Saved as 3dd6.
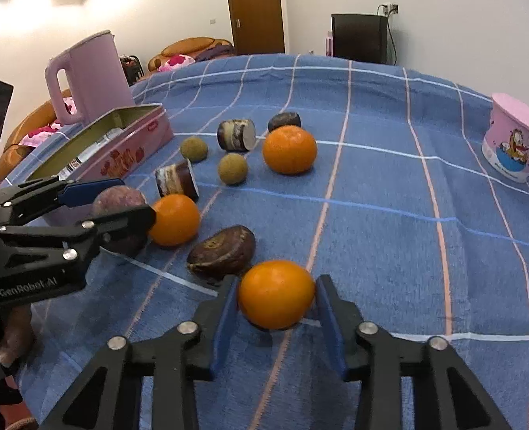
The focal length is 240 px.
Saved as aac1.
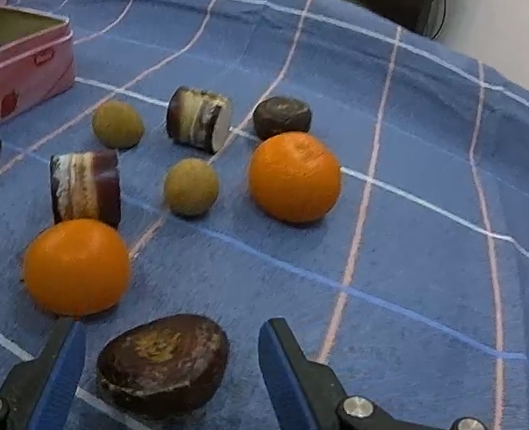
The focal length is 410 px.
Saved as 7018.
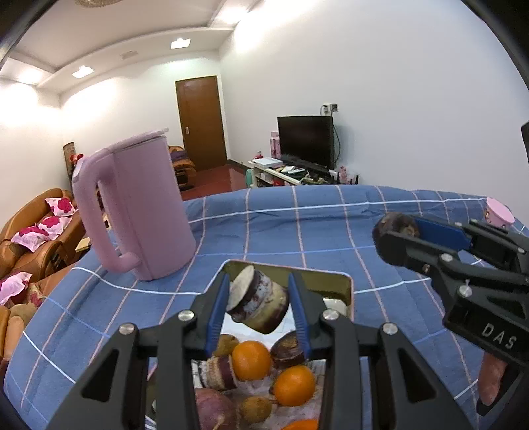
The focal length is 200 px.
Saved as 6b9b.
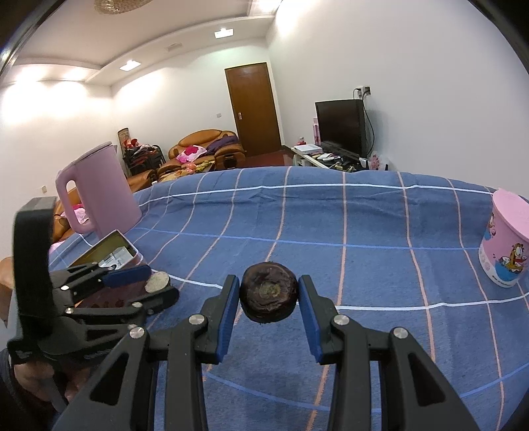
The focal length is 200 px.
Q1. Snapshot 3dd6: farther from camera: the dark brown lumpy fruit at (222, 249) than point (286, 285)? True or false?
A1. True

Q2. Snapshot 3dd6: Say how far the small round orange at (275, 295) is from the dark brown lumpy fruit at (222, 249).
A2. Just about 4.2 cm.

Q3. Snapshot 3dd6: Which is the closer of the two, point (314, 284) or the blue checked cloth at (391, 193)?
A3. Point (314, 284) is closest.

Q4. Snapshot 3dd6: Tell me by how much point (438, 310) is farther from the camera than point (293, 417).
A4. Just about 2.1 cm.

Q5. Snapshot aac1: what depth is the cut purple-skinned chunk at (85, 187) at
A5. Roughly 15.0 cm.

